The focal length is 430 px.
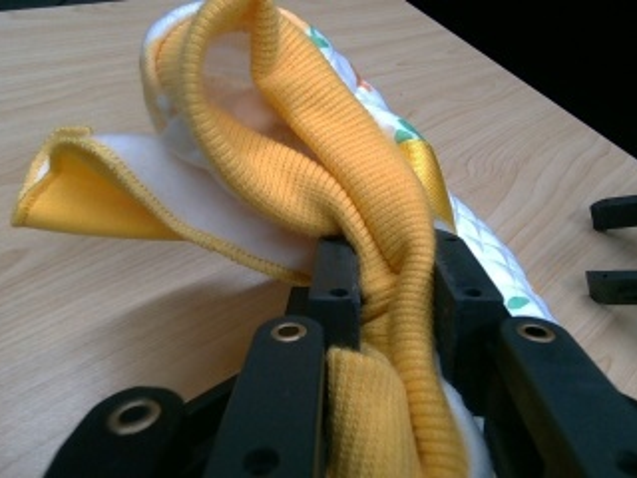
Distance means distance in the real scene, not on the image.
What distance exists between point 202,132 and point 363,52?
0.365m

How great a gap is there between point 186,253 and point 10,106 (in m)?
0.160

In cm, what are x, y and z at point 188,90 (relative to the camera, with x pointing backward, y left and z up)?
(-8.9, 2.6, 3.0)

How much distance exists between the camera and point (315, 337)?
2.82 inches

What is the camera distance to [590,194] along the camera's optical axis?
1.114 feet

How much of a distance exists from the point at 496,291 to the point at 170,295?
0.179m

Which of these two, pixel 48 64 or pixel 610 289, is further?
pixel 48 64

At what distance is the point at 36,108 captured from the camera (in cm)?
28.7

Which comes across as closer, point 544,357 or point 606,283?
point 544,357

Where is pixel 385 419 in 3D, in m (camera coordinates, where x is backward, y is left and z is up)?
(-0.068, -0.011, -0.029)

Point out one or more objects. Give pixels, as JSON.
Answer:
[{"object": "orange ribbed band", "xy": [361, 230]}]

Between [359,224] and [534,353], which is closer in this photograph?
[534,353]

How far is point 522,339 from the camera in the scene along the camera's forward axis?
0.068m

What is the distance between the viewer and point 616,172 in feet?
1.203

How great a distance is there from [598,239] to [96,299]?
0.327 metres

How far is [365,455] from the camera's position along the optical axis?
0.064m

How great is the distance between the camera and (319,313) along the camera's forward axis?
0.079 metres

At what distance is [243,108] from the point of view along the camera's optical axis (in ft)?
0.334
